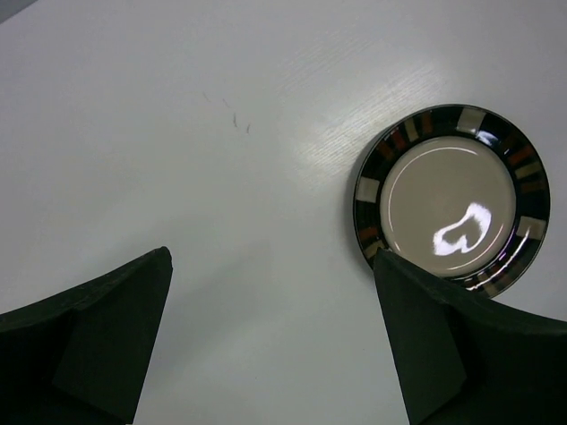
the brown-rimmed plate located at (453, 202) depth from viewpoint - 39cm.
the point at (87, 25) distance to camera - 37cm.
the point at (172, 360) distance to camera - 40cm.
distance between the point at (55, 68) and the brown-rimmed plate located at (453, 202) - 46cm.
the point at (218, 108) camera depth - 38cm.
